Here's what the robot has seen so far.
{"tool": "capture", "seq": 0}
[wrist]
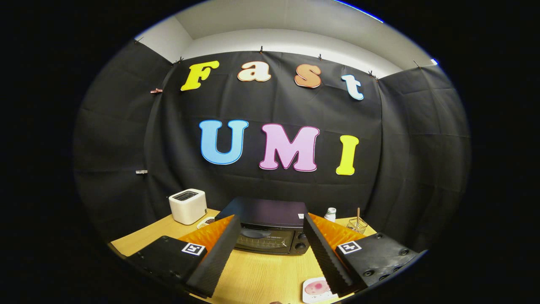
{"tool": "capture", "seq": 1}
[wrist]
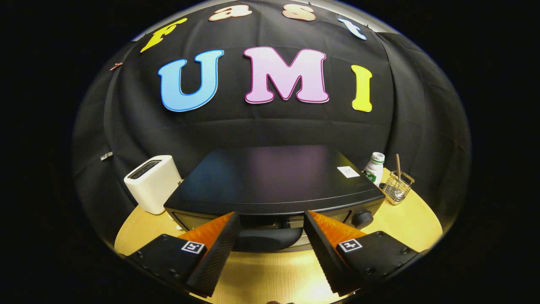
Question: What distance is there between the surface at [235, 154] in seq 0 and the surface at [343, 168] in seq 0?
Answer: Close to 729 mm.

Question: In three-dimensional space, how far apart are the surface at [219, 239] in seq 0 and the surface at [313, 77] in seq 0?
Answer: About 1157 mm apart.

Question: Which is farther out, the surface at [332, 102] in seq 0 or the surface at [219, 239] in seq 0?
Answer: The surface at [332, 102] in seq 0 is farther.

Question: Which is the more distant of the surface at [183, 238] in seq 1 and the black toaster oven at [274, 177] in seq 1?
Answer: The black toaster oven at [274, 177] in seq 1 is the farther one.

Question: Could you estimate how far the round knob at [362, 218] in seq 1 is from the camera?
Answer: Roughly 154 mm from the viewpoint.

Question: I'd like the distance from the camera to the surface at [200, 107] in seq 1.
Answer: The depth is 469 mm.

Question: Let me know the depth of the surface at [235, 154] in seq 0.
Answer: Around 823 mm.

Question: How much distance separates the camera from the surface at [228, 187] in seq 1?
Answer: 184 mm, roughly.

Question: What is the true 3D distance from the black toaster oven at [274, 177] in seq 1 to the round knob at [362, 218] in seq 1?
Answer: About 157 mm, straight-line.

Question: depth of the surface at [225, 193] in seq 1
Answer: The camera is 175 mm from the surface at [225, 193] in seq 1.

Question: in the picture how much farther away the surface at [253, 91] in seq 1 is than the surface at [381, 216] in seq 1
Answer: I'd say 197 mm.

